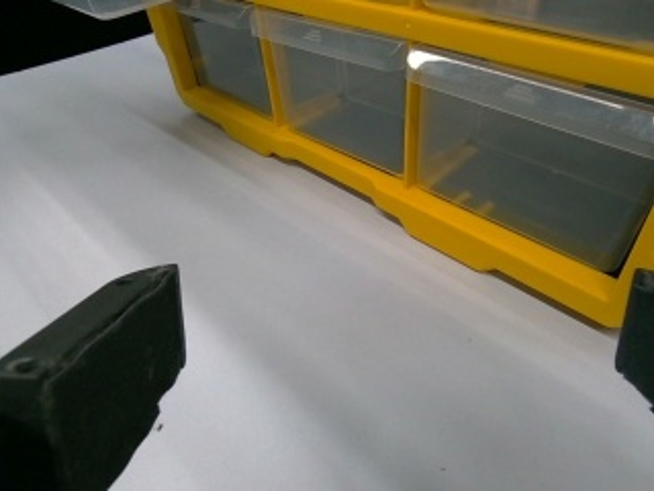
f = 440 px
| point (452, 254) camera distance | 241 mm |
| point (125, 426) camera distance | 75 mm |
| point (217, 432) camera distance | 185 mm |
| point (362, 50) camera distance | 219 mm |
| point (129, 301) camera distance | 78 mm |
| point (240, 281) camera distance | 248 mm |
